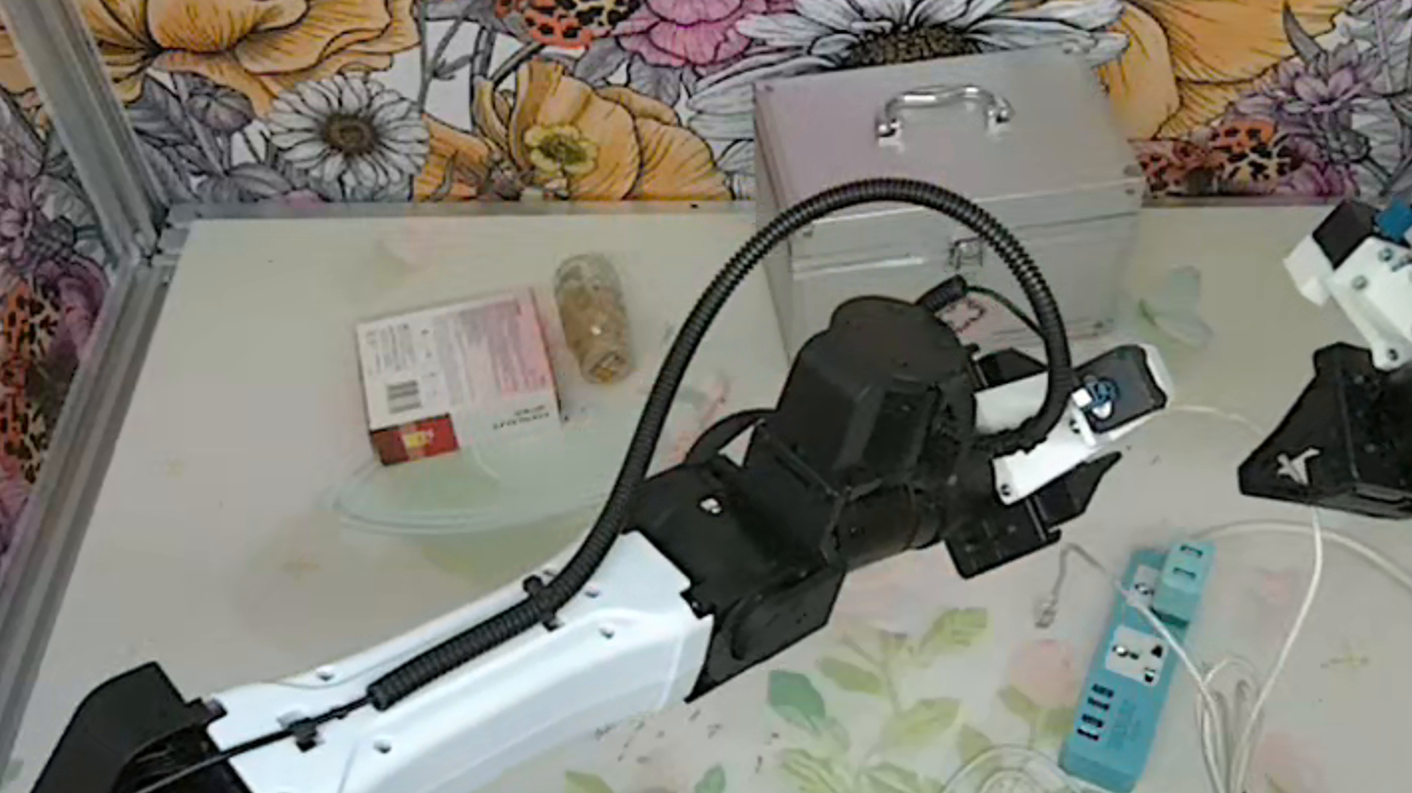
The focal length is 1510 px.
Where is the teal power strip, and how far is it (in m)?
(1112, 742), 0.918 m
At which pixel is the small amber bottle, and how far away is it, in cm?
(599, 320), 113.4 cm
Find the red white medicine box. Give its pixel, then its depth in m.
(424, 372), 1.081 m
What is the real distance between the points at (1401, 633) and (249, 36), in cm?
93.2
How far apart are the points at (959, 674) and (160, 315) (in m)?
0.685
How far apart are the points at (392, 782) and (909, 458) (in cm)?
24.6
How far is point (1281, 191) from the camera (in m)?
1.283
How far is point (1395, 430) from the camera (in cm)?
65.6
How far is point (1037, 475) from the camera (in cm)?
68.4
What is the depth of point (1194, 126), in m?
1.219
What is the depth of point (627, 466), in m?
0.593
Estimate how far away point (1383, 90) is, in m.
1.193
